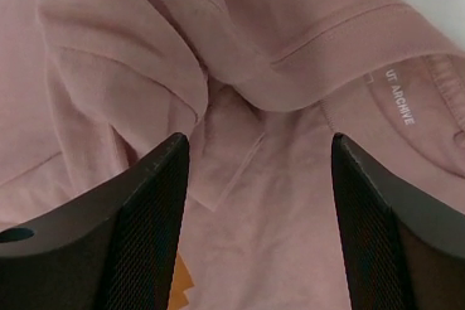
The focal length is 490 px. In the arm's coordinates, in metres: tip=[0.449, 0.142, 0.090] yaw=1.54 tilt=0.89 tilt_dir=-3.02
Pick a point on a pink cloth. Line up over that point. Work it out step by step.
Pink cloth: pixel (243, 43)
Going straight down, the gripper lands at: (291, 121)
Offset right in the picture ~ -0.013 m
Offset up in the picture ~ 0.033 m
Picture right, in the arm's axes = (cos(yaw), sin(yaw)) = (cos(1.54), sin(1.54)) = (0.031, 1.000)
Picture up, in the arm's axes = (-sin(yaw), cos(yaw)) = (-1.000, 0.031)
Move = offset right * picture right + offset up * picture up = -0.013 * (0.031, 1.000) + 0.033 * (-1.000, 0.031) = (-0.033, -0.012) m
Goal = tip + move = (0.449, 0.142) + (-0.033, -0.012) = (0.416, 0.130) m
Length of the move = sqrt((-0.033)**2 + (-0.012)**2) = 0.035 m
Lined up to begin with (within 0.02 m)? 0.035 >= 0.02, so no
